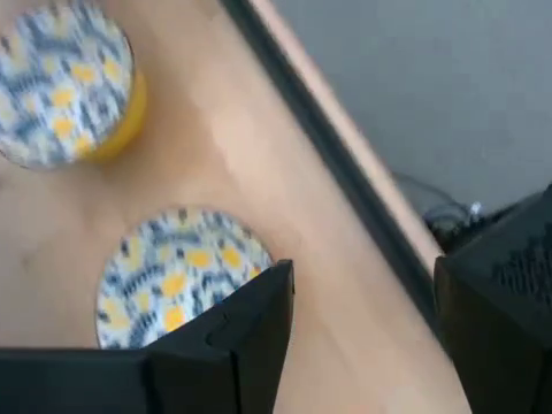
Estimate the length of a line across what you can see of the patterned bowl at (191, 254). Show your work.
Physical size ≈ 12.2 cm
Opposite edges: (97, 315), (240, 225)
Apparent size = √((240 - 97)² + (315 - 225)²) = 169 px
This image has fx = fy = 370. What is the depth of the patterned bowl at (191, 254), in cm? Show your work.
Distance from the camera = focal length · physical size / apparent size = 370 · 12.2 / 169 = 26.7 cm
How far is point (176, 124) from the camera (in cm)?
29.1
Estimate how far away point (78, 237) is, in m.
0.293
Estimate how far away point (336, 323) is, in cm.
25.3
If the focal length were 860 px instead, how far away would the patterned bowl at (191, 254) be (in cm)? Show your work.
Distance from the camera = focal length · physical size / apparent size = 860 · 12.2 / 169 = 62.1 cm
